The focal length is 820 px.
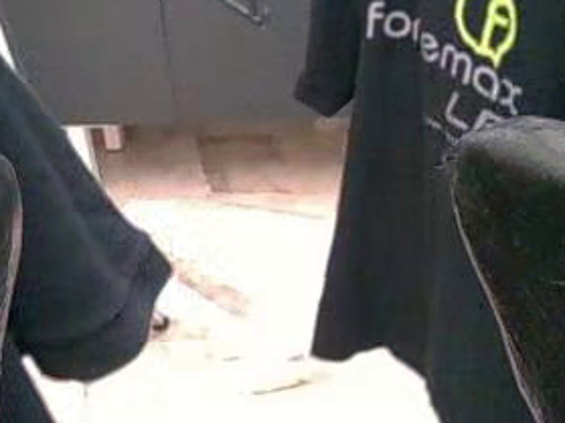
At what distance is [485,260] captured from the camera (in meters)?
0.097

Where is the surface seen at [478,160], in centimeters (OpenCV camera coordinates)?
(2.2, -0.6, 9.8)

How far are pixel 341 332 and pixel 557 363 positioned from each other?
834mm

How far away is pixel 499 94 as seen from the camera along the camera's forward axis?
65.2cm

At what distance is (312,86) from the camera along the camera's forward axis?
0.821 metres

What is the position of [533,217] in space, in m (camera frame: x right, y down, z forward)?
(0.025, 0.001, 0.084)

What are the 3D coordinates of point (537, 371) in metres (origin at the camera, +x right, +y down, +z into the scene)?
(0.025, 0.016, 0.085)

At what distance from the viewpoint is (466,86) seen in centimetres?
67.4

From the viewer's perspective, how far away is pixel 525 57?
625mm

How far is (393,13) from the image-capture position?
28.26 inches

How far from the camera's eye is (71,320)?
1.035 feet

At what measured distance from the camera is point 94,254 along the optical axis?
1.059 ft

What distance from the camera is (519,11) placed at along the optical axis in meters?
0.616
